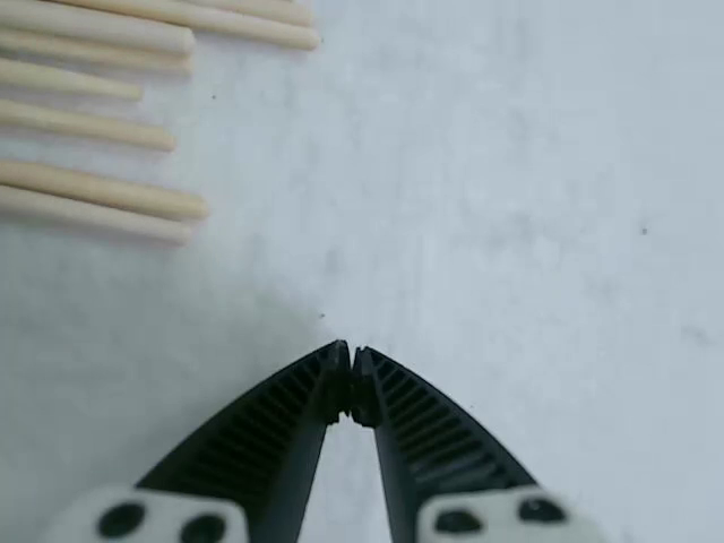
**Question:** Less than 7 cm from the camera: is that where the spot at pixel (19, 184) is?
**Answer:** No.

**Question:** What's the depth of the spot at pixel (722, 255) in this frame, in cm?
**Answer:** 23.5 cm.

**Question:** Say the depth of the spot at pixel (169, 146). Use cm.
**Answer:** 15.7 cm.

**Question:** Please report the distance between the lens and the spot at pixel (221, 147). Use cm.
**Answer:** 16.3 cm.

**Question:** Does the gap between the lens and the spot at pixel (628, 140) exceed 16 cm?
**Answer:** Yes.

